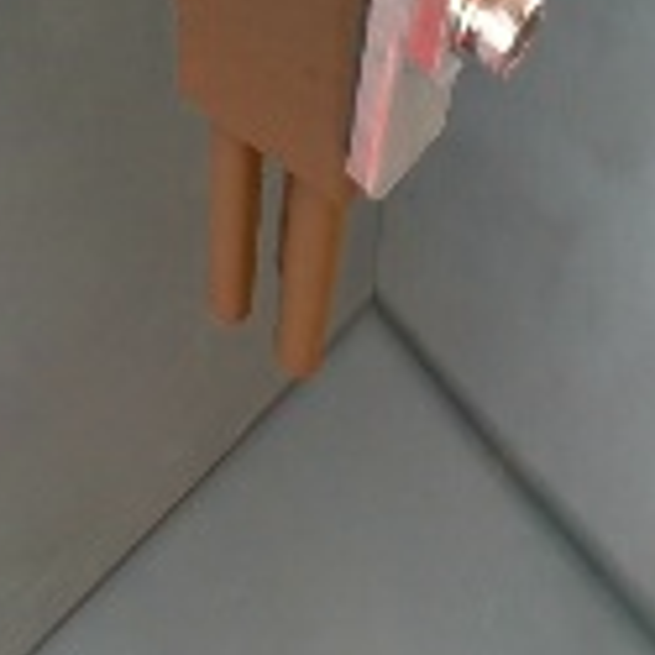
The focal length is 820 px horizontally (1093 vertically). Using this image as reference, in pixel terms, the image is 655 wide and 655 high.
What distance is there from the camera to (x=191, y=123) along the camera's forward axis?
40.0cm

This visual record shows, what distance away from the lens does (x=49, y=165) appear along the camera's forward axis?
0.36m

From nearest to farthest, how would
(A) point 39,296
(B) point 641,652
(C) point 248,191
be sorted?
(C) point 248,191 → (A) point 39,296 → (B) point 641,652

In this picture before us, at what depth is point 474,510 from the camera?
451mm

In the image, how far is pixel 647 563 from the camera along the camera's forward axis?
42.8 cm

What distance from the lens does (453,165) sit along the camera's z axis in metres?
0.46

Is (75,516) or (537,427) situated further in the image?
(537,427)

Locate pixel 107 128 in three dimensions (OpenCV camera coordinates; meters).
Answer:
(-0.104, -0.070, 0.374)

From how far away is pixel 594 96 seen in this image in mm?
432

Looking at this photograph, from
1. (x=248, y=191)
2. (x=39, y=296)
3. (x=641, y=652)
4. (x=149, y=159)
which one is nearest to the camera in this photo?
(x=248, y=191)

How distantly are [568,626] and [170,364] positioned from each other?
0.720 feet

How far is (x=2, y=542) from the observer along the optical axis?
369 millimetres

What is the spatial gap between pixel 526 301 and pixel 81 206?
9.19 inches

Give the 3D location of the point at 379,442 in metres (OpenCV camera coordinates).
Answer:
(0.027, 0.046, 0.459)

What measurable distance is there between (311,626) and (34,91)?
233 millimetres

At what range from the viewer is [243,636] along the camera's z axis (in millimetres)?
409

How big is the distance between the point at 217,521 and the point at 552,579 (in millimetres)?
171

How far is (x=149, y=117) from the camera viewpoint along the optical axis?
1.267 feet

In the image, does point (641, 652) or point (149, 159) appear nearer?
point (149, 159)

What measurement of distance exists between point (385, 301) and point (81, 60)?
0.20 meters

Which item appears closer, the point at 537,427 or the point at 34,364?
the point at 34,364

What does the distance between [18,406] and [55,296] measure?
4.1 centimetres

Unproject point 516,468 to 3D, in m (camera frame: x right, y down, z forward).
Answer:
(0.099, 0.056, 0.461)
